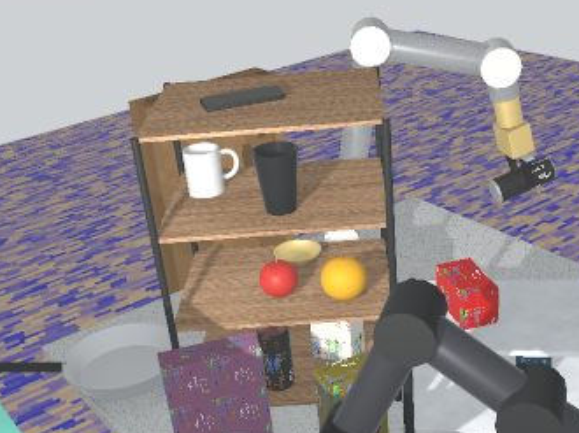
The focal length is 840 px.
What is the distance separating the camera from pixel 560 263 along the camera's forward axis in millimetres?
1959

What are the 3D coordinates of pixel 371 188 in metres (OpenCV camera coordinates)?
(0.149, -0.051, 1.543)

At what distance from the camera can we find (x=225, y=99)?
1480 mm

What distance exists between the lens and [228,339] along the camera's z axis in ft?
4.68

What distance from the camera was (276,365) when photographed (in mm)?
1570

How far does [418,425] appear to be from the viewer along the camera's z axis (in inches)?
57.66

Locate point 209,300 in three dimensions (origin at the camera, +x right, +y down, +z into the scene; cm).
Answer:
(-15.0, 15.9, 158.8)

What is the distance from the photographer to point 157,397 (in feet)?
5.38

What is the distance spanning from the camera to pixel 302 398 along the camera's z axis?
1.57 meters

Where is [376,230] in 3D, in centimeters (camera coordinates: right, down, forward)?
(22.9, 3.7, 221.5)

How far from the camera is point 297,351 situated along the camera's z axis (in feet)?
5.65

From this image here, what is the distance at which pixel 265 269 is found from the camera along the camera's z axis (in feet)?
5.09
